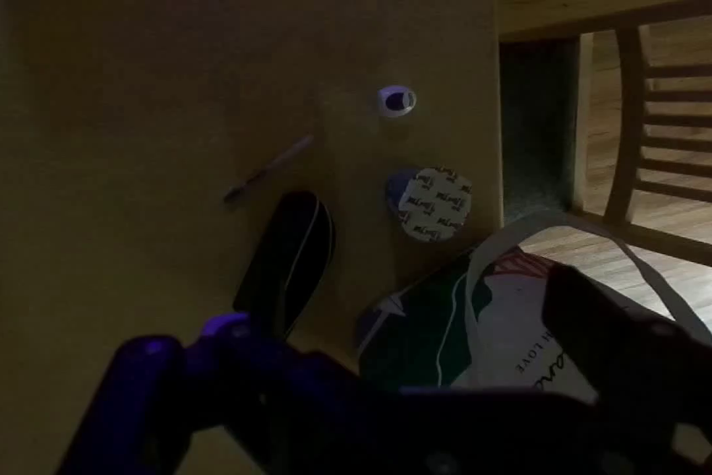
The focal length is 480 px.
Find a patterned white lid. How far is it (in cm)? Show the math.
Pixel: (434, 206)
Opposite edges: (419, 239), (451, 170)
Size in pixels = √((451 − 419)² + (239 − 170)²) = 76 px
Actual size ≈ 9.4 cm
Depth = focal length × actual size / size in pixels = 480 × 9.4 / 76 = 59.4 cm
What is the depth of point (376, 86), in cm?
62.4
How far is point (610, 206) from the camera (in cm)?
104.4
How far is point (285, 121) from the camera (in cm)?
61.3
